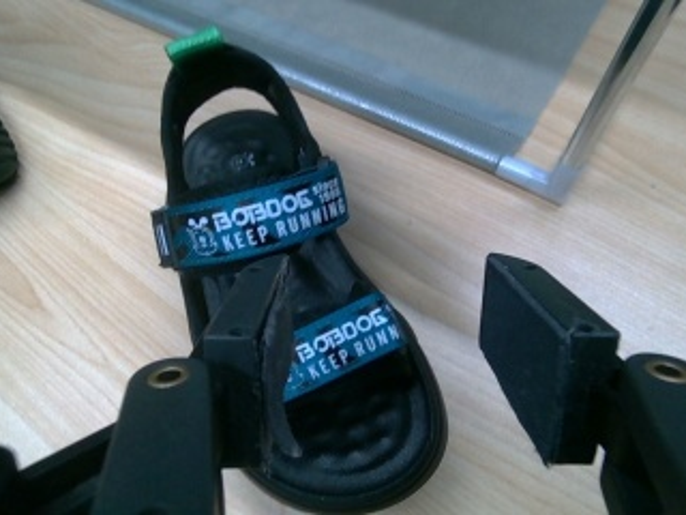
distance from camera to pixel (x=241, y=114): 23 cm
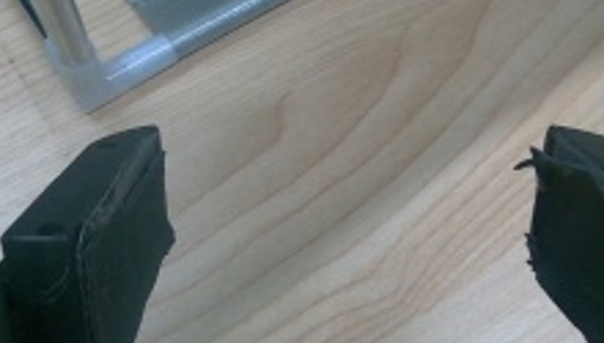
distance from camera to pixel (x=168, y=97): 20 cm
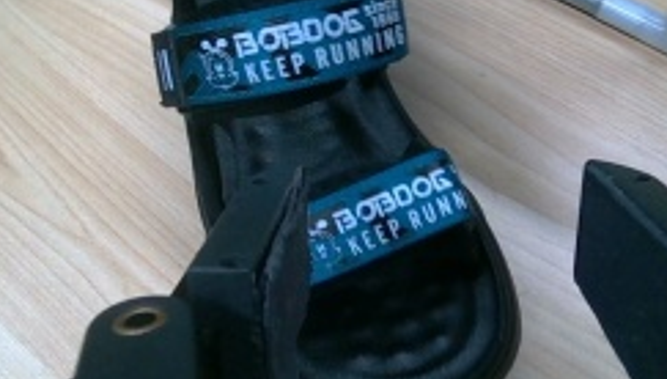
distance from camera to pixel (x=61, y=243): 22 cm
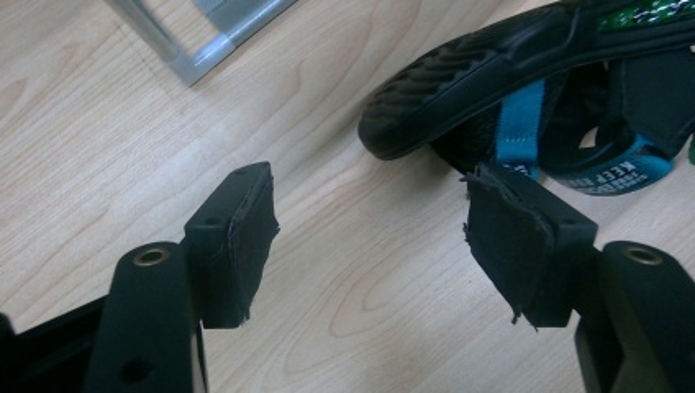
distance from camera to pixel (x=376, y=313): 19 cm
